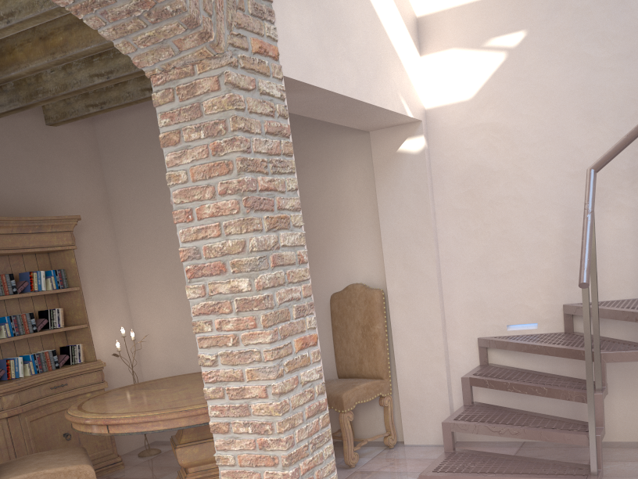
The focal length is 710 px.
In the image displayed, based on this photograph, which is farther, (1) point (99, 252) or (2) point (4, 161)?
(1) point (99, 252)

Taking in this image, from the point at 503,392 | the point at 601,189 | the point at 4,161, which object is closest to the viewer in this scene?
the point at 601,189

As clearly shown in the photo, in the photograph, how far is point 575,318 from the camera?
463 centimetres

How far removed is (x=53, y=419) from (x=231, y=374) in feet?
8.84

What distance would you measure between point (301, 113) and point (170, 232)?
227cm

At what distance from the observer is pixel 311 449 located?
3182mm

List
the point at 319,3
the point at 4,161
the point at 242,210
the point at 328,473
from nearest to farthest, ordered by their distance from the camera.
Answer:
the point at 242,210 → the point at 328,473 → the point at 319,3 → the point at 4,161

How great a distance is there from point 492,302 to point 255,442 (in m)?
2.40

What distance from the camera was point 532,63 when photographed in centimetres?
476

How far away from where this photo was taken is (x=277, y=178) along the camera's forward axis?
10.6 ft

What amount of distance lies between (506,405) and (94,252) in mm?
3615

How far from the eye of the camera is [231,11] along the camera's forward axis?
3.11 meters

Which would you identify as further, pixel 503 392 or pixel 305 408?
pixel 503 392

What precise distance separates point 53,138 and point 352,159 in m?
2.43

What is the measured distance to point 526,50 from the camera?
4781 millimetres

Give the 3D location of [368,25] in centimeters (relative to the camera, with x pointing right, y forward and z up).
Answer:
(28, 437, 115)

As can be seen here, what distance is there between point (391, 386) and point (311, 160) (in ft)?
5.74

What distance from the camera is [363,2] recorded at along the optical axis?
434cm

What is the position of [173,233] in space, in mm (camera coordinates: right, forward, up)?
(-1209, 6159, 34)

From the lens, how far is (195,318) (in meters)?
3.19

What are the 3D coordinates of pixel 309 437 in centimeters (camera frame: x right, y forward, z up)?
(-5, 319, -89)

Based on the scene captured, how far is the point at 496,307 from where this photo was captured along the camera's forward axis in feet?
16.0

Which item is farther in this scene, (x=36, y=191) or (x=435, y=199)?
(x=36, y=191)
